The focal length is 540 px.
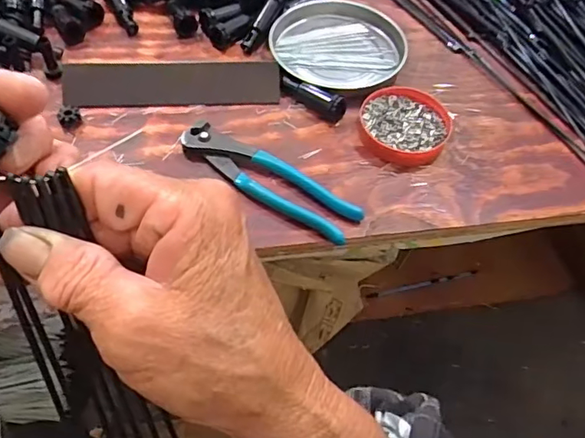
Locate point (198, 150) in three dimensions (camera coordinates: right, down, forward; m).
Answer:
(-0.080, -0.059, 0.458)

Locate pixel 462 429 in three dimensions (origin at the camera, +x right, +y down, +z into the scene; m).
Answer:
(0.324, 0.403, 1.022)

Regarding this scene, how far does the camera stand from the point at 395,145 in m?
0.464

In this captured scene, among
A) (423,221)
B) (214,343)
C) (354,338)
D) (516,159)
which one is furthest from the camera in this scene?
(354,338)

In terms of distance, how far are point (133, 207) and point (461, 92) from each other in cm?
42.1

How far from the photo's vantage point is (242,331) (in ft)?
0.589

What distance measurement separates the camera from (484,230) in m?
0.441

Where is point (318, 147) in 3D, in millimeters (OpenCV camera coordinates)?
(23, -63, 474)

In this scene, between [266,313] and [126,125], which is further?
[126,125]

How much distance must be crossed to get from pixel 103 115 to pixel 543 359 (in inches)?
35.62

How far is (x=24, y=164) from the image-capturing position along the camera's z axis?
201mm

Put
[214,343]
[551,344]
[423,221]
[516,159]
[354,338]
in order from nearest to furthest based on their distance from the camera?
1. [214,343]
2. [423,221]
3. [516,159]
4. [551,344]
5. [354,338]

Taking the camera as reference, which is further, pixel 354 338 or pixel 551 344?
pixel 354 338

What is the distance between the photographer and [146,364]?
0.171m

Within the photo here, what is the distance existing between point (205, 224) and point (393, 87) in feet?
1.203

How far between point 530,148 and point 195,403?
0.414 m

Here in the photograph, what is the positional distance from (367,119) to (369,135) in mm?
15

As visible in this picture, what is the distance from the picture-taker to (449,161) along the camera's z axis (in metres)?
0.472

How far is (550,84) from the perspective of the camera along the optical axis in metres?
0.522

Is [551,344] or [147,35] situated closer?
[147,35]

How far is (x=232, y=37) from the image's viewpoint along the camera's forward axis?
21.23 inches

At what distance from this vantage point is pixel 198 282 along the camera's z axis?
17.9 centimetres

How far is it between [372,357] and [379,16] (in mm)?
763
